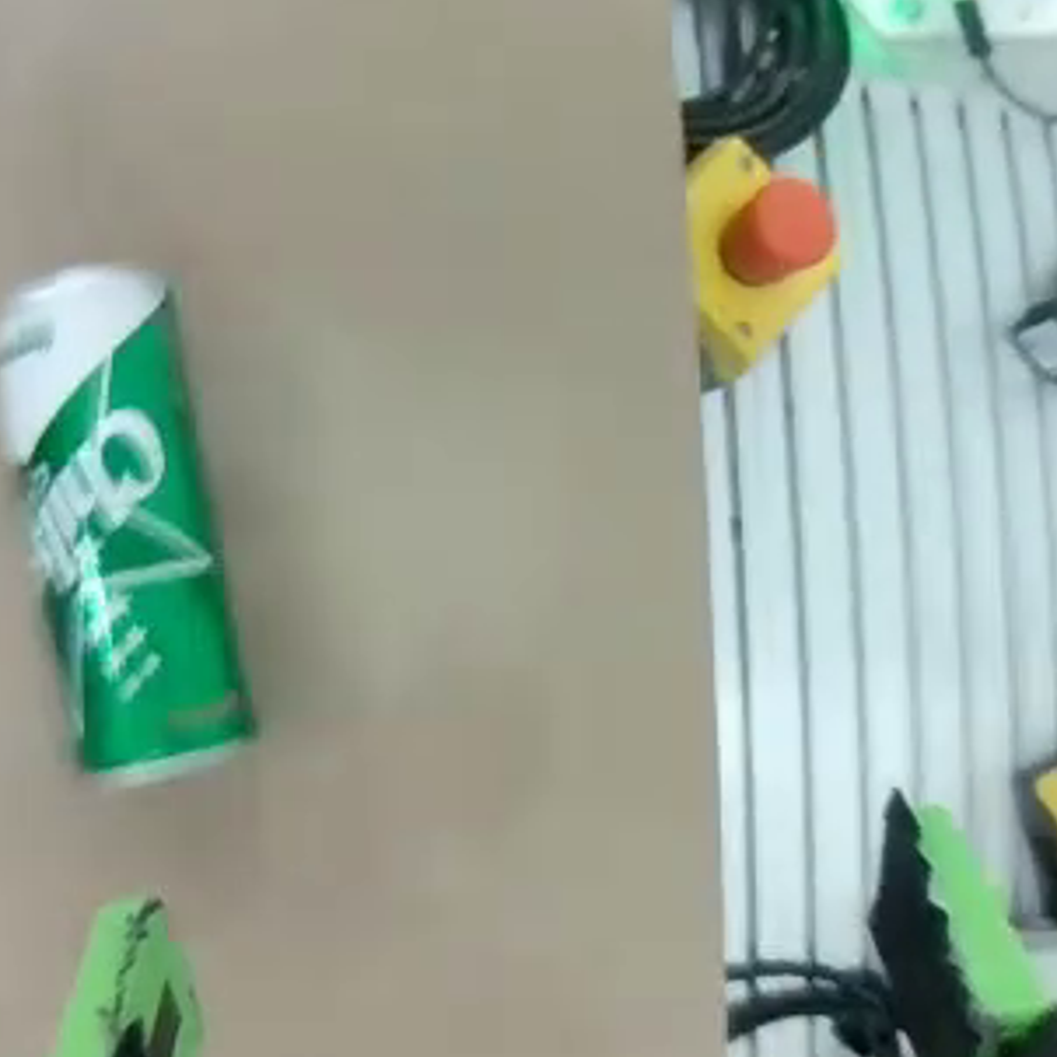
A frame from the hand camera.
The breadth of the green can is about 5 centimeters.
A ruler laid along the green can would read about 13 centimeters.
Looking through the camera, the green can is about 32 centimeters away.
